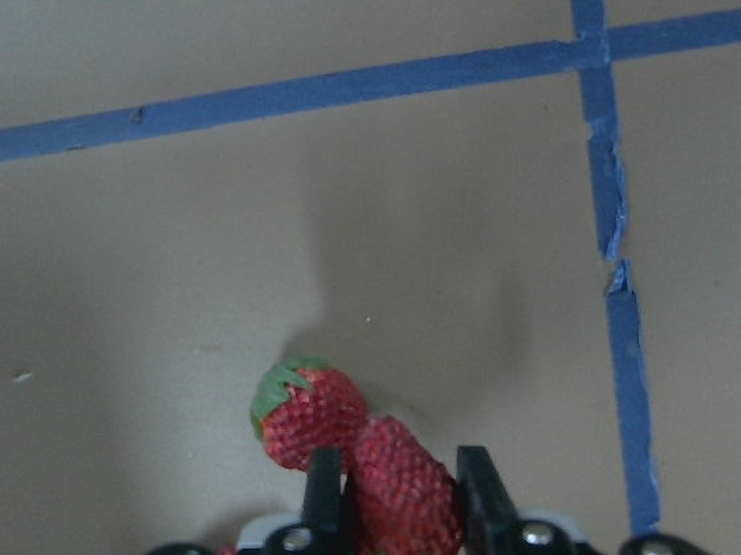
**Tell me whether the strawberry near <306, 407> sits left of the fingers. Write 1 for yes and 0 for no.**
1

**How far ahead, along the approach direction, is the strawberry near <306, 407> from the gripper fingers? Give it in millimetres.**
6mm

